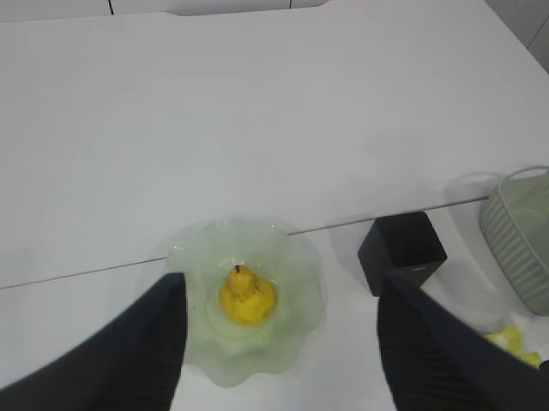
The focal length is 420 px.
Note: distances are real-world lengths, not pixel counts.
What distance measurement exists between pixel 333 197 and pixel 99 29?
0.618 meters

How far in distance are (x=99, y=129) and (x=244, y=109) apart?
0.861ft

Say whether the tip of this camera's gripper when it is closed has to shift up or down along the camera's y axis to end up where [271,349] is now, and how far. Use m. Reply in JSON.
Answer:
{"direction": "down", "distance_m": 0.173}

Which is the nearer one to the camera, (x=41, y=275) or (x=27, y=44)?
(x=41, y=275)

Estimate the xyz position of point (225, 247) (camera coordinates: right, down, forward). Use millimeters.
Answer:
(-73, 83, 612)

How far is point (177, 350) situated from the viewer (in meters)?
0.109

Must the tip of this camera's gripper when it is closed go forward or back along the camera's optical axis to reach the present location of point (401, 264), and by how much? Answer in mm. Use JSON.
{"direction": "forward", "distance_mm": 413}

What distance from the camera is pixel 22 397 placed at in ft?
0.208

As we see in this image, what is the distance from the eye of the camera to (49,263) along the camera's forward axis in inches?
23.84

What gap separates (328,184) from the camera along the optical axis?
28.37 inches

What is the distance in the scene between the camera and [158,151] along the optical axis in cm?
73.3

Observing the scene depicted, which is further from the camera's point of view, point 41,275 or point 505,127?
point 505,127

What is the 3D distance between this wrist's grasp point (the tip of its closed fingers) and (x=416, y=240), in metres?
0.472

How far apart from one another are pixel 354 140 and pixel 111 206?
0.437 meters

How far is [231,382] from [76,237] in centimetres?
32.1

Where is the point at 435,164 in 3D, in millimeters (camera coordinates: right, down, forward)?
(289, -47, 764)

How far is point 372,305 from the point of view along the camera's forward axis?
606 millimetres

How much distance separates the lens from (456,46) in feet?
3.154

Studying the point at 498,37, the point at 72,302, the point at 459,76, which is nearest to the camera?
the point at 72,302

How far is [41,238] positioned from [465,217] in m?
0.664

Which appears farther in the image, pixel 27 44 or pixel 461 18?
pixel 461 18

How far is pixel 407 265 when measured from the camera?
0.533m

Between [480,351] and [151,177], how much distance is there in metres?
0.670

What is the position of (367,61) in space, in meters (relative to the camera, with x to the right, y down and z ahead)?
(0.198, -0.280, 0.910)

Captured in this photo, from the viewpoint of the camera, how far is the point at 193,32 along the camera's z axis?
36.20 inches

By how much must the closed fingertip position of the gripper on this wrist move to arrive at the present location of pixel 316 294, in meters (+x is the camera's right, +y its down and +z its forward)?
(0.053, 0.106, 0.442)

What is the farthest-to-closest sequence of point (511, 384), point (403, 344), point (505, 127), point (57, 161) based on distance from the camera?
point (505, 127)
point (57, 161)
point (403, 344)
point (511, 384)
